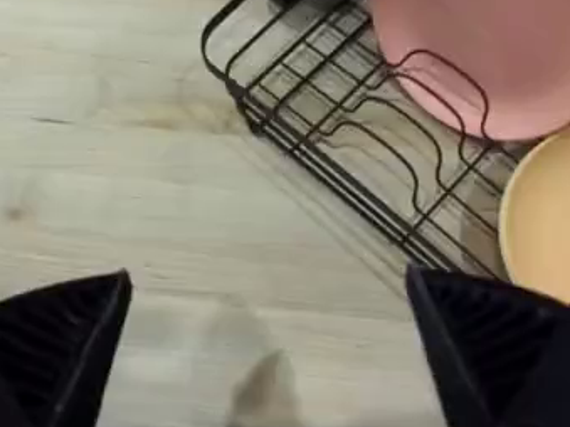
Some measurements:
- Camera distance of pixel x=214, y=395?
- 0.435 metres
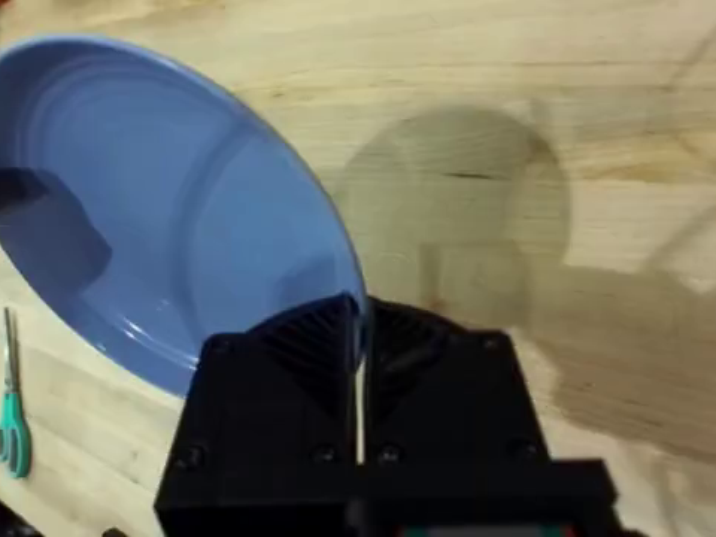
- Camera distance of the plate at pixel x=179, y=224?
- 0.226 metres
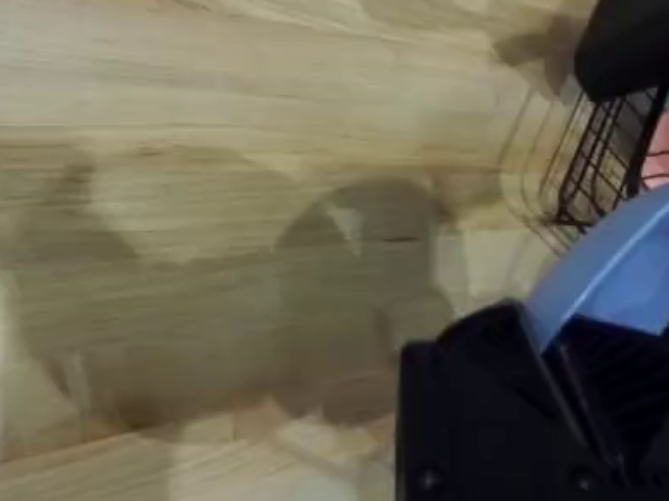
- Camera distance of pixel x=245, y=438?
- 0.374 metres
